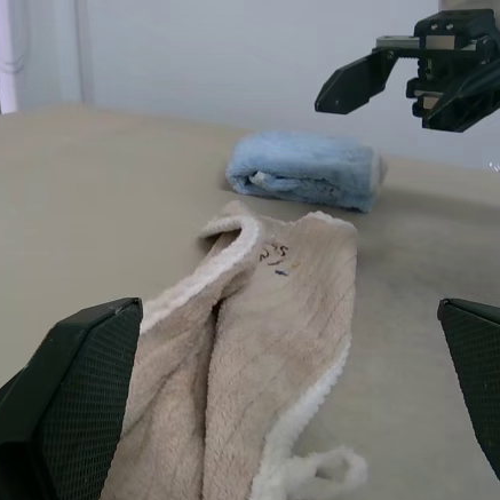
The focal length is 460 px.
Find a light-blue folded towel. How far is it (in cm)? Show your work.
Location: (303, 171)
Endpoints: (231, 157), (383, 179)
Size in pixels = √((383 − 231)² + (179 − 157)²) = 154 px
True size ≈ 15.2 cm
Distance from the camera = focal length × true size / size in pixels = 460 × 15.2 / 154 = 45.4 cm
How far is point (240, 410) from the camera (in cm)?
18.2
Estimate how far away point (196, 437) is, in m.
0.17
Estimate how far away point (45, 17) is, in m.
0.92
